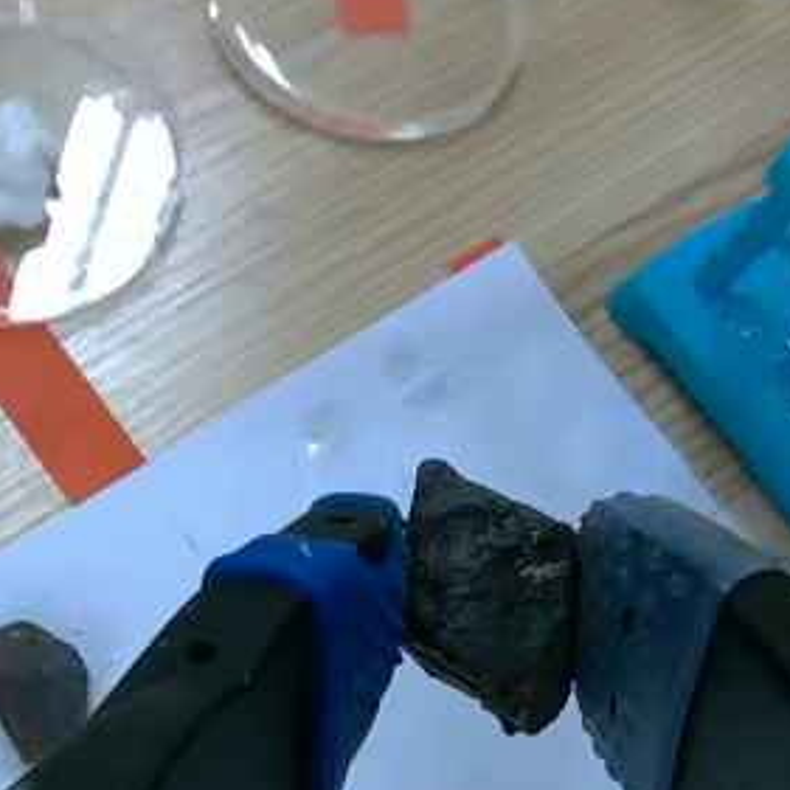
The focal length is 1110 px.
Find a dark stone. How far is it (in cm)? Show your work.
Position in the image: (490, 566)
Edge pixels: (484, 707), (496, 493)
Apparent span = √((496 - 484)² + (707 - 493)²) = 214 px
Real span ≈ 2.9 cm
Distance from the camera = focal length × real span / apparent span = 1110 × 2.9 / 214 = 15.0 cm
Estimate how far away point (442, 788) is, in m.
0.242
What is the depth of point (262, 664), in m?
0.104
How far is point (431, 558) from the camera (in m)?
0.147
